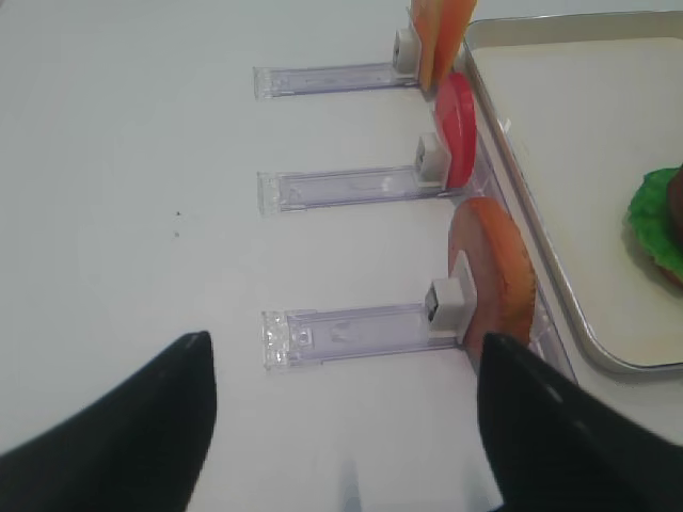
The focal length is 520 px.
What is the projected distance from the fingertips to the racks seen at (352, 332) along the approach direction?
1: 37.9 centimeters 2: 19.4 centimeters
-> 2
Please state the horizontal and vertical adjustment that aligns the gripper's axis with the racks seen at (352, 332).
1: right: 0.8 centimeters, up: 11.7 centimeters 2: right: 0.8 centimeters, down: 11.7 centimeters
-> 2
